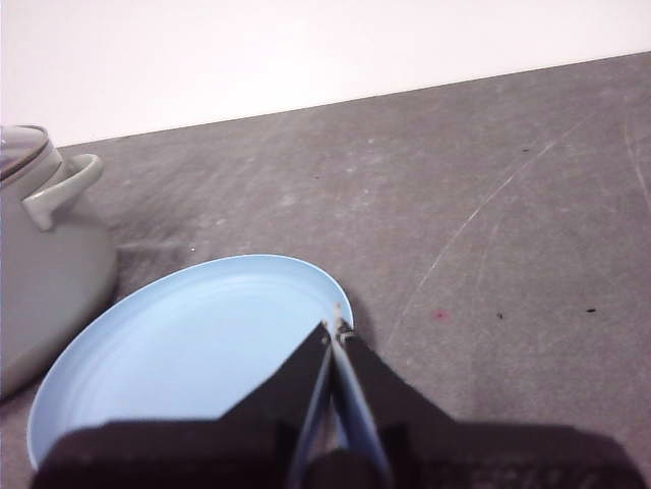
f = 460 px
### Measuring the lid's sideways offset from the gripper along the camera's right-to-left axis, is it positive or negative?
positive

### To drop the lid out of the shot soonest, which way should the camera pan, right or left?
right

